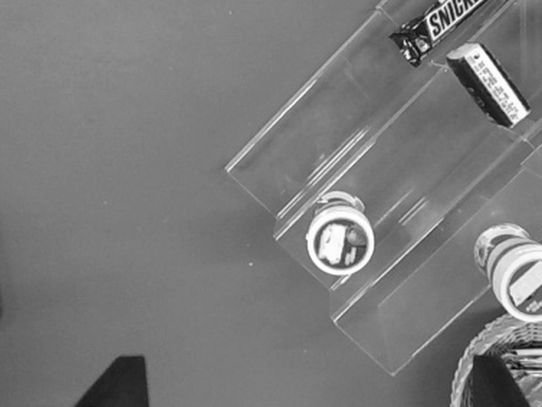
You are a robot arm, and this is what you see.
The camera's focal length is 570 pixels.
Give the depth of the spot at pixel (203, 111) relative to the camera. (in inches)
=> about 23.9 inches
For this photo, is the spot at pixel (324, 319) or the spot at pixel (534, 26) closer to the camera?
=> the spot at pixel (534, 26)
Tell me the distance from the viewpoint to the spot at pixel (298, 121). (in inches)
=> about 23.5 inches
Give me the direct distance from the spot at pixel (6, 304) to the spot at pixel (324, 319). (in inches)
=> about 13.7 inches
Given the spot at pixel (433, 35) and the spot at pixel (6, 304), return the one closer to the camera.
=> the spot at pixel (433, 35)
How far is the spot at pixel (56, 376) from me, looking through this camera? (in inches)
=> about 27.5 inches
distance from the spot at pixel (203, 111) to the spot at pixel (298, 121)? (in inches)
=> about 3.9 inches
